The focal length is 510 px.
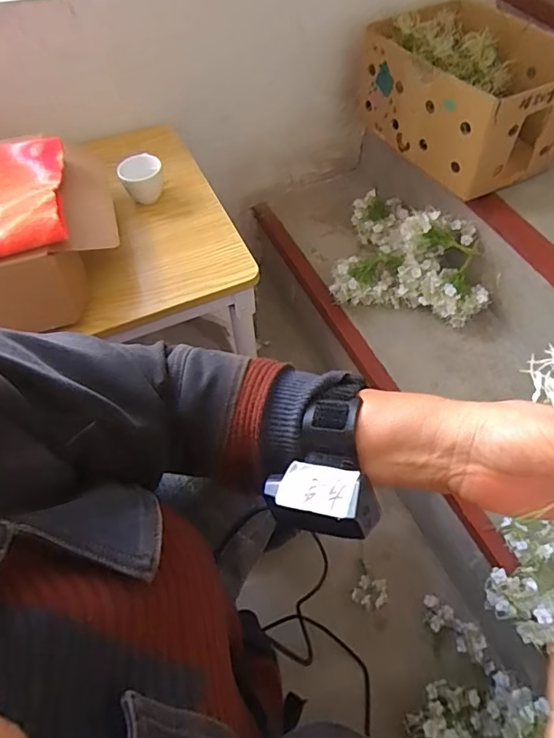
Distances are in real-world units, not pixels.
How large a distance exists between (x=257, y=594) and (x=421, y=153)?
30.20 inches

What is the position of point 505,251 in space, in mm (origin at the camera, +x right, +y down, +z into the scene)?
(370, -191, 803)

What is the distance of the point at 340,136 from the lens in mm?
1044

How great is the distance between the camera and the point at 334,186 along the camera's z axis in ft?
3.67

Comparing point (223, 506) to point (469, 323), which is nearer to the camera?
point (223, 506)

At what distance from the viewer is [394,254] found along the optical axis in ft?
2.83

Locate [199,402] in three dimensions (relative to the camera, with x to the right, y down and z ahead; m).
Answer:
(-0.053, 0.022, 0.347)

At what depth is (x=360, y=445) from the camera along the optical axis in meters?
0.32

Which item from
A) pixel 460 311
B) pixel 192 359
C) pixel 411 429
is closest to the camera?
pixel 411 429

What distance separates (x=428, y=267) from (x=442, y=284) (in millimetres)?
51

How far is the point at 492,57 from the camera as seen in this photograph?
80.9cm

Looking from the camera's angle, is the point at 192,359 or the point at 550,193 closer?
the point at 192,359

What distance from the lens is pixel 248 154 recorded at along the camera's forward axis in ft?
3.37

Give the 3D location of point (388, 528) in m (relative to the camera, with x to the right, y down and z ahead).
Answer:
(0.192, 0.271, 0.892)

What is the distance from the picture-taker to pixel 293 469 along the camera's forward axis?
1.081ft

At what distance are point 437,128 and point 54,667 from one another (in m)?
0.82

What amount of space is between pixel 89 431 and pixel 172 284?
0.37 meters

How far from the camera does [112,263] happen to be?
2.134ft

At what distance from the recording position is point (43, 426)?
0.859 ft

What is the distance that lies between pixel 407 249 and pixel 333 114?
1.184 feet

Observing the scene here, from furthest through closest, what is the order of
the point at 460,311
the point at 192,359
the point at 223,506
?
the point at 460,311, the point at 223,506, the point at 192,359

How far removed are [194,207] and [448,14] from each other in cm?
57.2

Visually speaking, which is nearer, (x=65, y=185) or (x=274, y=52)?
(x=65, y=185)
